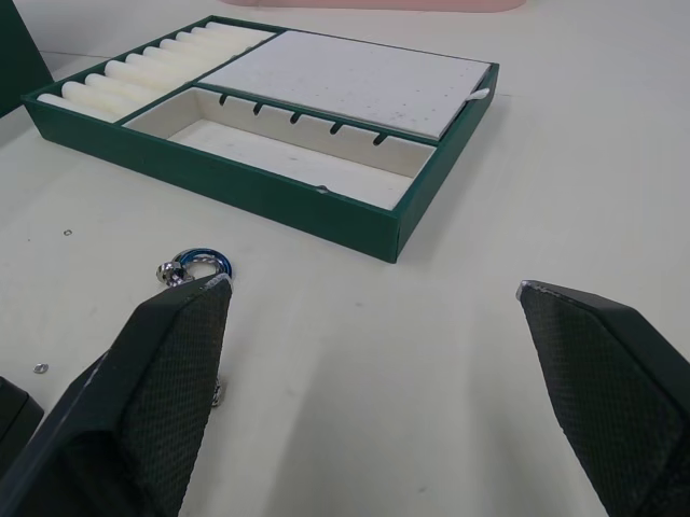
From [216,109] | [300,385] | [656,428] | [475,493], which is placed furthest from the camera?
[216,109]

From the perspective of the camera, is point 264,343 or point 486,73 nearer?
point 264,343

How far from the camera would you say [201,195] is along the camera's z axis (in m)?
0.193

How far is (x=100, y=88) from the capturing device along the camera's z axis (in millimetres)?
230

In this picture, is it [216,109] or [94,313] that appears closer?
[94,313]

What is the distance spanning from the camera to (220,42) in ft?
0.917

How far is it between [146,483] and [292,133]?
0.587 feet

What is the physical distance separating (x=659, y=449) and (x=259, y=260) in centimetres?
13.2

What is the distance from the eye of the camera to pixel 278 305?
14.8 centimetres

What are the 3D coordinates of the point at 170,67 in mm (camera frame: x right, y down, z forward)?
(-104, -115, 252)

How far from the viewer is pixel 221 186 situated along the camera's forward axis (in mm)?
185

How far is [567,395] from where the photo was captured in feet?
0.270

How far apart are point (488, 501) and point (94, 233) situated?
0.172 metres

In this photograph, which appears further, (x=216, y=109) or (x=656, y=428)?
(x=216, y=109)

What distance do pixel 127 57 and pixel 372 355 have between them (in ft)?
0.783

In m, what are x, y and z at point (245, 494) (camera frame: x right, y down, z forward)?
(-0.025, 0.060, 0.106)

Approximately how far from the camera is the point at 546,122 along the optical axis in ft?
0.790

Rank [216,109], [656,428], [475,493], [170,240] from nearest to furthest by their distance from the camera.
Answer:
[656,428] < [475,493] < [170,240] < [216,109]

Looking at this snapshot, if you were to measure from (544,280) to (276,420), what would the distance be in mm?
107

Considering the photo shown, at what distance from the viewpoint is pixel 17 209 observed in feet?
0.608

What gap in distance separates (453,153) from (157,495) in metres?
0.178

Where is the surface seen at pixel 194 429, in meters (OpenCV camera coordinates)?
(-0.028, 0.032, 0.079)

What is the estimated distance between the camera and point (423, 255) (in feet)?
0.542
